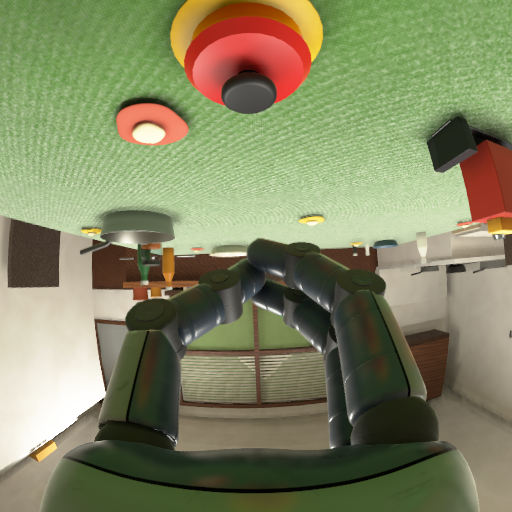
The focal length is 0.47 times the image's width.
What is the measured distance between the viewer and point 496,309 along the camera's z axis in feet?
6.46

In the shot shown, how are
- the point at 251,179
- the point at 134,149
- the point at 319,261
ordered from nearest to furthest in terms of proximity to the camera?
the point at 319,261 → the point at 134,149 → the point at 251,179

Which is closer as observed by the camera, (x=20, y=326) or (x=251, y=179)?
(x=251, y=179)

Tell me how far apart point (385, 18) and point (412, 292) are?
359.5 centimetres

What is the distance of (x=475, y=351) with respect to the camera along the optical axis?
2257 mm

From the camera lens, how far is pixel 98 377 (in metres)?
1.89

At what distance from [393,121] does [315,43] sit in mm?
170

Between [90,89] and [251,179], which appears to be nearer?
[90,89]

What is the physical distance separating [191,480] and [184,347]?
6.8 centimetres

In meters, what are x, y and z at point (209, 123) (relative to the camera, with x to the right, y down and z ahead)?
(-0.057, -0.162, 0.263)

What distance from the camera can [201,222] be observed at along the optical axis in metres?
0.79

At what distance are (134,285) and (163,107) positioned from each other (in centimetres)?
247.2

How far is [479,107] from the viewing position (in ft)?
0.55

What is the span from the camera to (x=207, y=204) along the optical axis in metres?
0.60

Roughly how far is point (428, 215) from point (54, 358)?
254.0 cm

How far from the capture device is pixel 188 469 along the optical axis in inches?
0.99

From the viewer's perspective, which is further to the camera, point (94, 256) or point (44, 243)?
point (94, 256)

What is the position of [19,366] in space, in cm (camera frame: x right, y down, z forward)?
(-162.8, 76.1, 97.4)

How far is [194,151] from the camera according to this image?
1.083 ft

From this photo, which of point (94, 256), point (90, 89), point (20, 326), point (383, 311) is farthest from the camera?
point (94, 256)

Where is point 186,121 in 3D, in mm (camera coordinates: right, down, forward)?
(-84, -162, 253)

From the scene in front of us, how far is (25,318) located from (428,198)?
2.28m

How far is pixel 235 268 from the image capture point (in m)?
0.11
